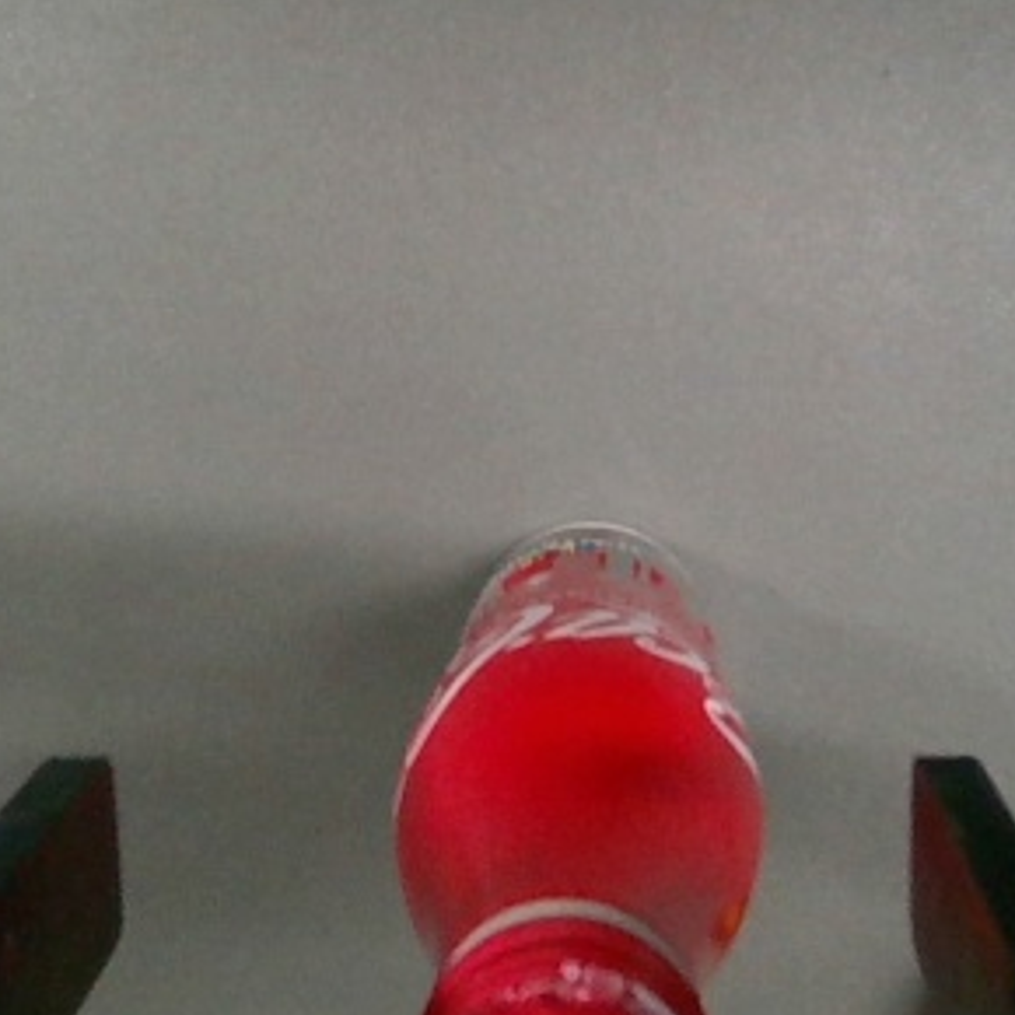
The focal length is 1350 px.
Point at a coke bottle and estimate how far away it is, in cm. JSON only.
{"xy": [575, 827], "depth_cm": 15.6}
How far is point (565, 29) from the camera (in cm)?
29.6
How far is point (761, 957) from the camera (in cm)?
29.4
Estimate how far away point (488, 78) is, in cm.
29.6
